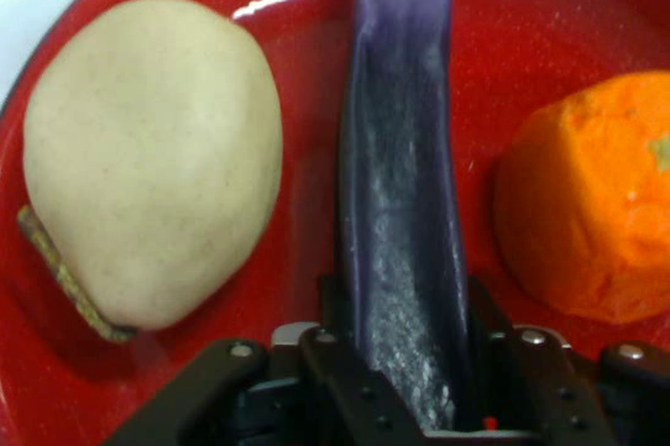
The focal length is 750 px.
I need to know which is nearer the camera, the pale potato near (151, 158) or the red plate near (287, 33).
pale potato
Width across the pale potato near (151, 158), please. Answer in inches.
3.1
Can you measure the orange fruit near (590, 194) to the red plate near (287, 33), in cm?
12.2
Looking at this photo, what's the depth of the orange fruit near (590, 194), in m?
0.174
